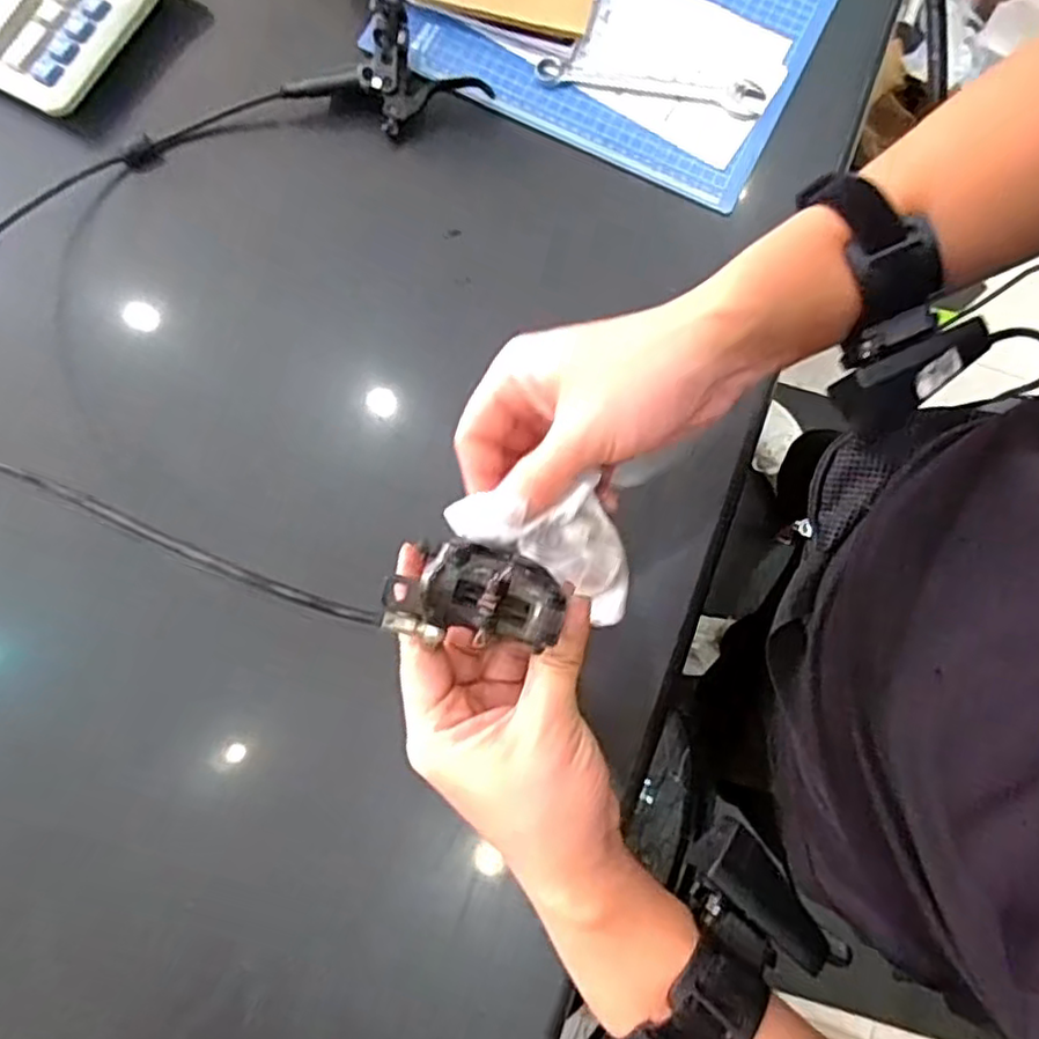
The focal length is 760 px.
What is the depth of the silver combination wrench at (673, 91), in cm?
58.1
